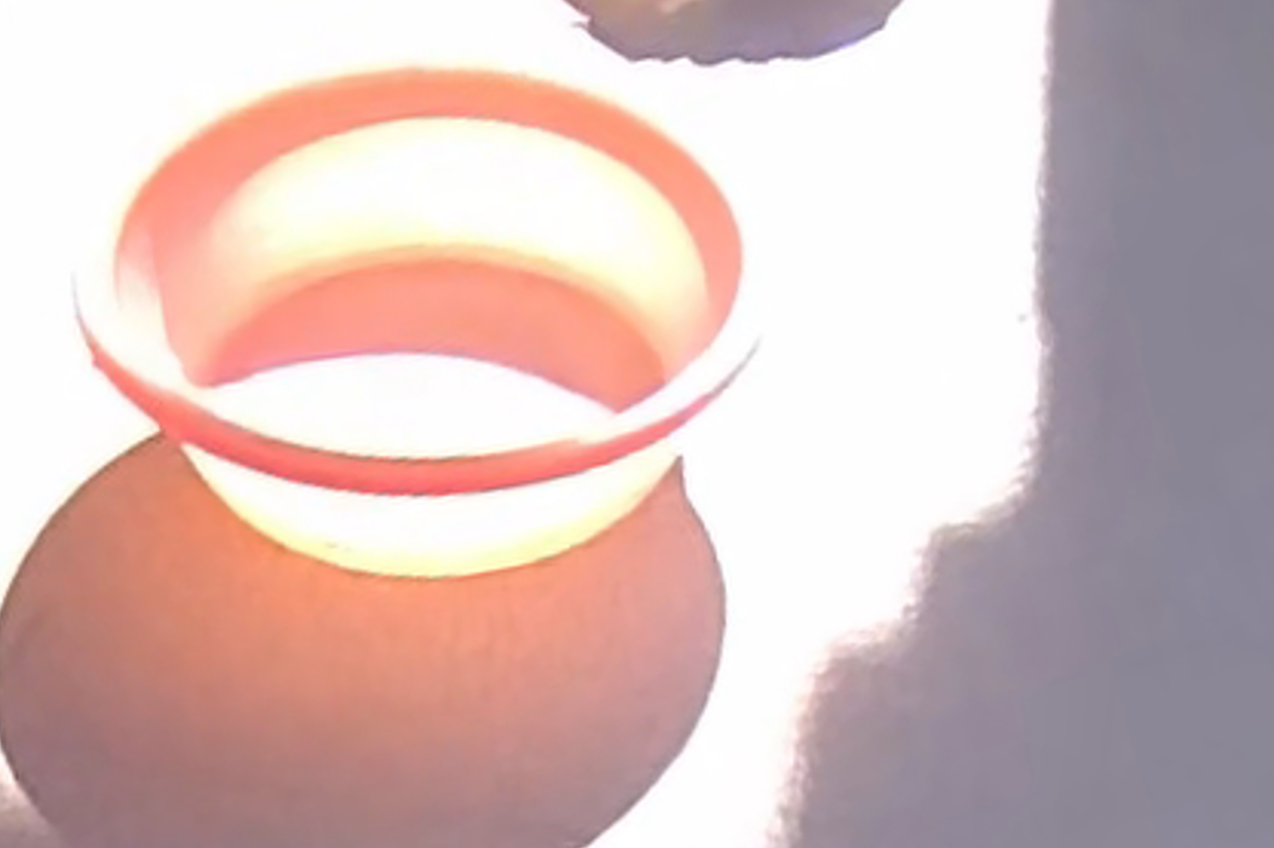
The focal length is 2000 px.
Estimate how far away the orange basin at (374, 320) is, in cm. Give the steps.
Endpoints: (75, 316), (758, 316)
True span ≈ 42.2 cm
Span in the image = 758 - 75 = 683 px
Distance = focal length * true span / span in the image = 2000 * 42.2 / 683 = 123.6 cm
